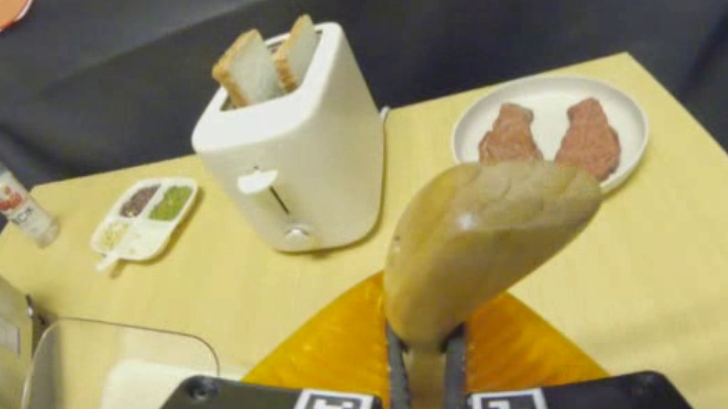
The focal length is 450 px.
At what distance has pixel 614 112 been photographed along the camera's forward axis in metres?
0.40

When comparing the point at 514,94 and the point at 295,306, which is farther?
the point at 514,94

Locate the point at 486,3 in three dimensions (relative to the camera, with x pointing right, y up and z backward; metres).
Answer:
(0.175, 0.325, -0.562)

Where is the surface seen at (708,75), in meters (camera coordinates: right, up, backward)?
(0.622, 0.227, -0.596)

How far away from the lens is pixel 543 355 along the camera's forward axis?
0.10 metres

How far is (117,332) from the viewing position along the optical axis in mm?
441

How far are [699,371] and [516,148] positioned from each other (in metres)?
0.30

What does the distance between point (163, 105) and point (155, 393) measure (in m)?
0.57

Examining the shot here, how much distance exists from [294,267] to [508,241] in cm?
38.0

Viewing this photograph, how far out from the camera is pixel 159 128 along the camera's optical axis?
764 mm

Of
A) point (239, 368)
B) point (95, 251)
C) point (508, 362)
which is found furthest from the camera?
point (95, 251)

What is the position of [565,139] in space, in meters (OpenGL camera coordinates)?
(0.200, 0.066, -0.406)

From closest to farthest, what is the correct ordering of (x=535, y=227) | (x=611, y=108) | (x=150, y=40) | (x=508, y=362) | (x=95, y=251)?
(x=535, y=227)
(x=508, y=362)
(x=611, y=108)
(x=95, y=251)
(x=150, y=40)

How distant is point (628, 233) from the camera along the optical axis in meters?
0.32

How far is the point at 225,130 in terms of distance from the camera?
35.3 centimetres

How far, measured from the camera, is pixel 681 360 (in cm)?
23.1

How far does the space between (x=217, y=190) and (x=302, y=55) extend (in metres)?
0.27

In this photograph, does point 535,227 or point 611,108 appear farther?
point 611,108

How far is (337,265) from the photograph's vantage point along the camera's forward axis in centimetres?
42.4

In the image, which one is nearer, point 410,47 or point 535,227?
point 535,227

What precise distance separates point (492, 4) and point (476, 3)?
0.083 feet

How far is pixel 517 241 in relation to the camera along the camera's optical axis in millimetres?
77

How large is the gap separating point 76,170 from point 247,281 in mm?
691
